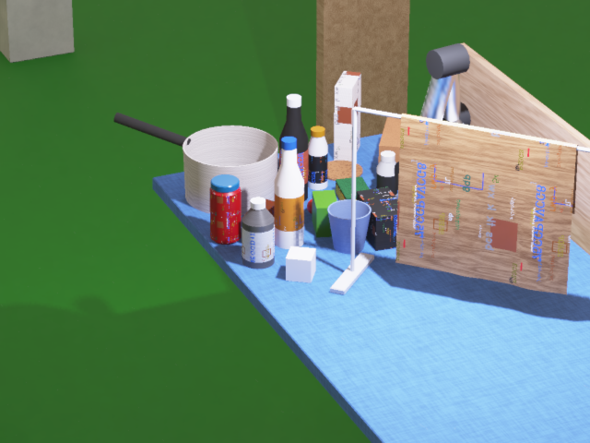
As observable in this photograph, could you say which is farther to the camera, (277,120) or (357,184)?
(277,120)

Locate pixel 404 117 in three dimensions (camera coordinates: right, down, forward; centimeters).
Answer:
(20.6, -19.6, 437.6)

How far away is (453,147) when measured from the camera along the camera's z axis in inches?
171.66

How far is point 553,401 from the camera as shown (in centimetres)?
417.3

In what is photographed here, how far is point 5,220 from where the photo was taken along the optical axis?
6.572 metres

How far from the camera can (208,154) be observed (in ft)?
16.233

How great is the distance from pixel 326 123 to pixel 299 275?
166.7 cm

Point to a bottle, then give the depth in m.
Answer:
(317, 159), 4.889 m

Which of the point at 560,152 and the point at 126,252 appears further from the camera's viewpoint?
the point at 126,252

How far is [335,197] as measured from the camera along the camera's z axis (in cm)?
474.1

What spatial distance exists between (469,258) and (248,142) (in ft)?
2.315

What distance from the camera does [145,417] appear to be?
5.645 meters

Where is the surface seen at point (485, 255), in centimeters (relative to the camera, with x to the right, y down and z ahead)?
(36.4, 6.4, 442.9)

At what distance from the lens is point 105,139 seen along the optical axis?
704.3 centimetres

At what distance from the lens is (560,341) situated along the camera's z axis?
14.301ft

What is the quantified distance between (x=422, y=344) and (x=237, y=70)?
326.7 centimetres

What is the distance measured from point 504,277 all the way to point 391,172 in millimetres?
498

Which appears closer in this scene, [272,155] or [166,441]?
[272,155]
